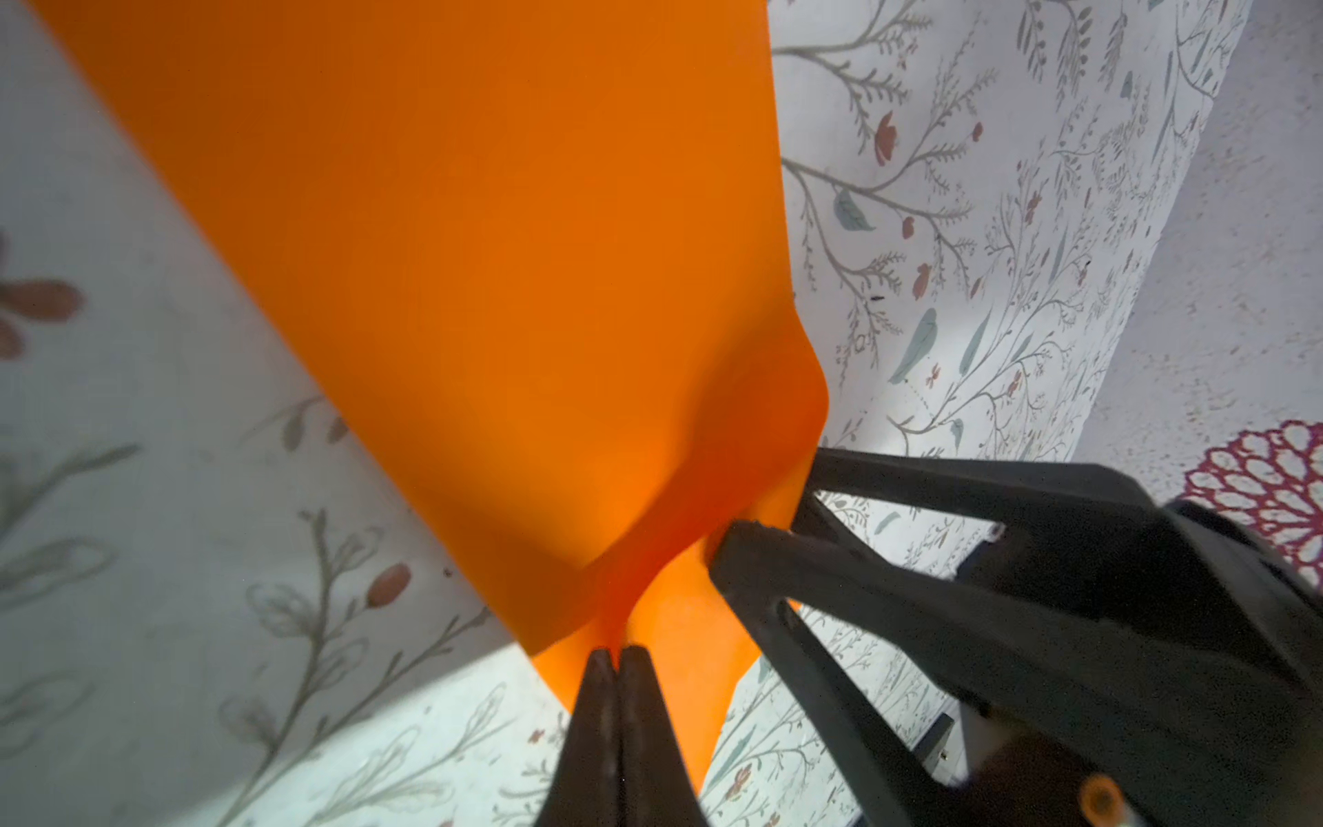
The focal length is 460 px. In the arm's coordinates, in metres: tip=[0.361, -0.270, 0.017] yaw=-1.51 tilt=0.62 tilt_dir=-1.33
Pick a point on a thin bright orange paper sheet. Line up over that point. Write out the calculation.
Thin bright orange paper sheet: pixel (479, 191)
Going straight down, the gripper lands at: (586, 634)
Gap right in the picture ≈ -0.014 m
Gap up in the picture ≈ 0.085 m
Picture right, in the arm's axes = (cos(yaw), sin(yaw)) = (cos(-1.51), sin(-1.51)) = (0.061, -0.998)
Picture up, in the arm's axes = (-sin(yaw), cos(yaw)) = (0.998, 0.061)
Move = gap right × picture right + gap up × picture up = -0.014 × (0.061, -0.998) + 0.085 × (0.998, 0.061) = (0.084, 0.019) m
Goal = tip + move = (0.361, -0.270) + (0.084, 0.019) = (0.445, -0.251) m
Distance to move = √(0.084² + 0.019²) = 0.086 m
Lined up to begin with (within 0.02 m)? 0.086 ≥ 0.02, so no
